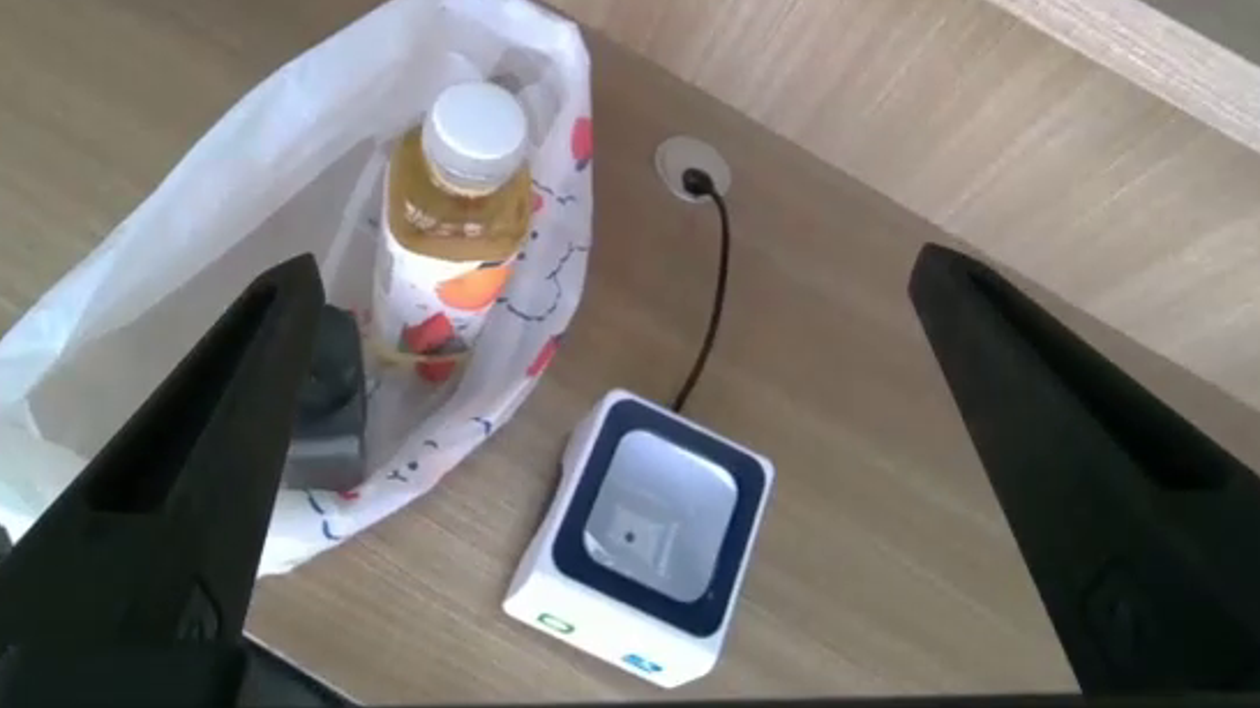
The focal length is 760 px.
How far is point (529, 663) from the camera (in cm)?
36.5
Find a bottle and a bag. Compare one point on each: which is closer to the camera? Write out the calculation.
Bottle: at (455, 201), depth: about 30.3 cm
Bag: at (266, 197), depth: about 37.3 cm
Comparison: 30.3 < 37.3
Answer: bottle
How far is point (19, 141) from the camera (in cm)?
43.3
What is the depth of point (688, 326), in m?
0.483
